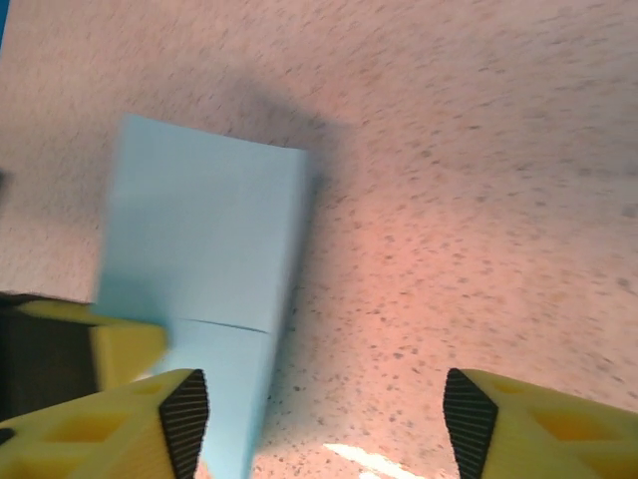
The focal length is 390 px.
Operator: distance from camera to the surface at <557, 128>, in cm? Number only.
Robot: 18.9
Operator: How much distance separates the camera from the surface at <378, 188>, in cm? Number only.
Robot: 23.3
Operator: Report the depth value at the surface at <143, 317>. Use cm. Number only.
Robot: 20.4
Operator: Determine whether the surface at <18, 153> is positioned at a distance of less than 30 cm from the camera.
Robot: No.
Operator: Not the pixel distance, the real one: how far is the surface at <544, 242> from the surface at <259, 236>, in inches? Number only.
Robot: 5.5
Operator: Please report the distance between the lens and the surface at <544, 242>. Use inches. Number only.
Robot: 7.3
